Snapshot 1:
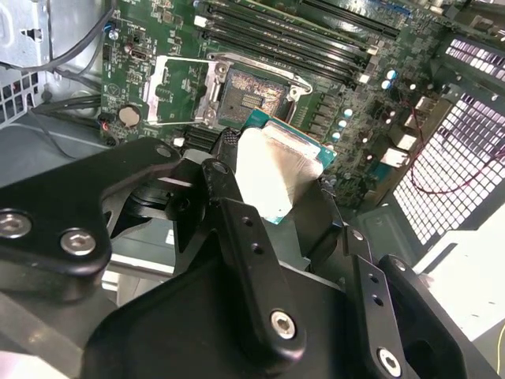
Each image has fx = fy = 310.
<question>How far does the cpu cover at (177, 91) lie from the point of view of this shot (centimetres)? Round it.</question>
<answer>30 cm.</answer>
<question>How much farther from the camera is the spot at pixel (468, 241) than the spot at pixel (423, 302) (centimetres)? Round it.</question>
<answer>12 cm.</answer>
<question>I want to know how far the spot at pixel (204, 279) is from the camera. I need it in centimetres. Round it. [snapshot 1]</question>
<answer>7 cm.</answer>
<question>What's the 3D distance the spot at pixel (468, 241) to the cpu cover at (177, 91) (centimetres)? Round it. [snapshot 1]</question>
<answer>27 cm.</answer>
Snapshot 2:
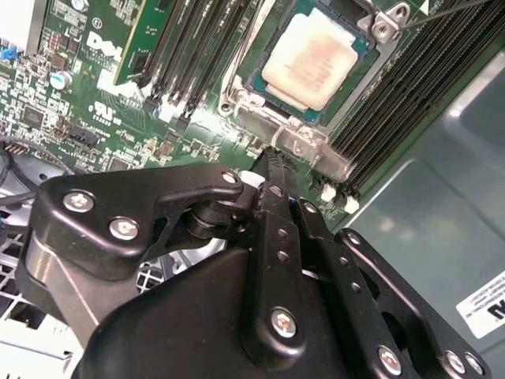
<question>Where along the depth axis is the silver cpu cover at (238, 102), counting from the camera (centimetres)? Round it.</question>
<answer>18 cm.</answer>
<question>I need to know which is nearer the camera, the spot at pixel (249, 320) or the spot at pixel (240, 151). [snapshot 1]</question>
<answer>The spot at pixel (249, 320).</answer>
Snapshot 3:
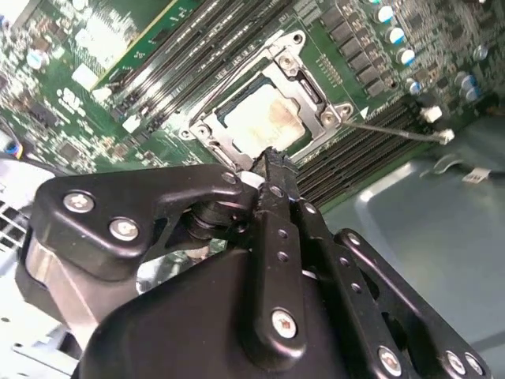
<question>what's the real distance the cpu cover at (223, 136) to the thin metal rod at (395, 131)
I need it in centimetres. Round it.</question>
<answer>12 cm.</answer>
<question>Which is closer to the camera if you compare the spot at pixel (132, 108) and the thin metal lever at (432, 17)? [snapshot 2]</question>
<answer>The thin metal lever at (432, 17).</answer>
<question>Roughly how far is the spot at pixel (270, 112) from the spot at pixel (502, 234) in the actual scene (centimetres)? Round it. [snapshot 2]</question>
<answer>13 cm.</answer>
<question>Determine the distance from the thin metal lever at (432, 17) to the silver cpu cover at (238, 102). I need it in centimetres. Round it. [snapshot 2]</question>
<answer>11 cm.</answer>
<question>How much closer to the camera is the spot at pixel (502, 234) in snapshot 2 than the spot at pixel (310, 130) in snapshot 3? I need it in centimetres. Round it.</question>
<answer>7 cm.</answer>
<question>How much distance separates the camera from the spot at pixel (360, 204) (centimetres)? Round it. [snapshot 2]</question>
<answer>23 cm.</answer>
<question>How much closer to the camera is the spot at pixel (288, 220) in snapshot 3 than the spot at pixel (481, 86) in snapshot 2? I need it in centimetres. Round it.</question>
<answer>7 cm.</answer>
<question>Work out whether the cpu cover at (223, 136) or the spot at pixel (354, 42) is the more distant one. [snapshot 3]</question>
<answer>The cpu cover at (223, 136).</answer>
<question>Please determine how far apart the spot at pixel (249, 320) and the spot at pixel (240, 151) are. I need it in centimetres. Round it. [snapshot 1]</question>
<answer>9 cm.</answer>
